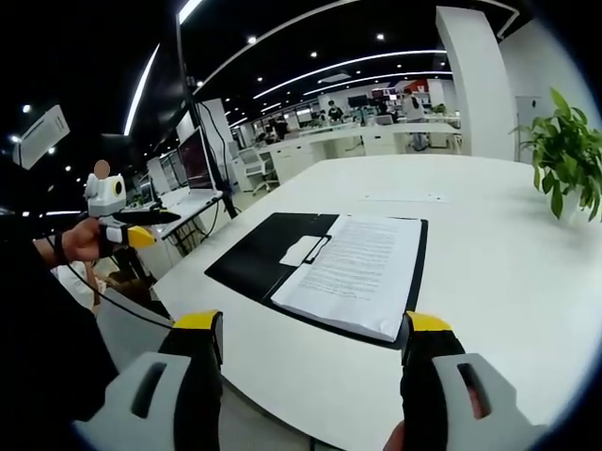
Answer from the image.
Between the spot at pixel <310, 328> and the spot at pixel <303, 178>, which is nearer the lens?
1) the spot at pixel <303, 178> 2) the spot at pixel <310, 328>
2)
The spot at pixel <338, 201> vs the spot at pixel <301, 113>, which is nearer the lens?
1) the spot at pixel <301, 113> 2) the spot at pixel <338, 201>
2)
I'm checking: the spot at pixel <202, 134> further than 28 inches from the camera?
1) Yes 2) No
2)
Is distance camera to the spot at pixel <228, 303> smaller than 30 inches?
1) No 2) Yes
2)
